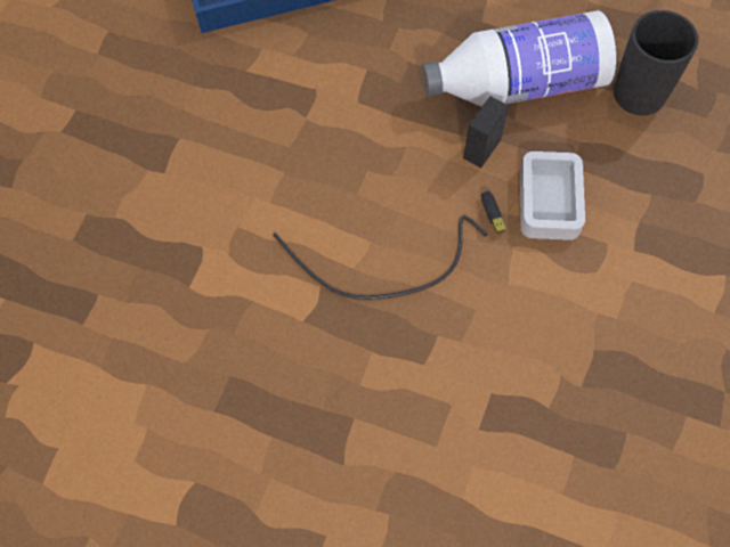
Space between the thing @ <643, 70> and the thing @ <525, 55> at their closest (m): 0.007 m
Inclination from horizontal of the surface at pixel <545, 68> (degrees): 50 deg
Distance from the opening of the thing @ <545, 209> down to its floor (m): 0.014 m
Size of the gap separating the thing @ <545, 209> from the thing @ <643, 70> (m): 0.080 m
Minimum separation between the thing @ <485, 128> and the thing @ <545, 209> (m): 0.030 m
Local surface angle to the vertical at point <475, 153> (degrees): 0 deg
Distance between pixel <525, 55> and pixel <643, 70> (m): 0.102 m
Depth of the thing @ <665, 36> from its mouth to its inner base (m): 0.081 m
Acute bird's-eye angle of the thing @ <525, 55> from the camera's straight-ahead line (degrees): 79 deg
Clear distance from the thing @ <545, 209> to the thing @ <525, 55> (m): 0.053 m
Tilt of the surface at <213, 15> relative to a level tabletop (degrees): 89 deg
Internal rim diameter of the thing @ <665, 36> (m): 0.051 m
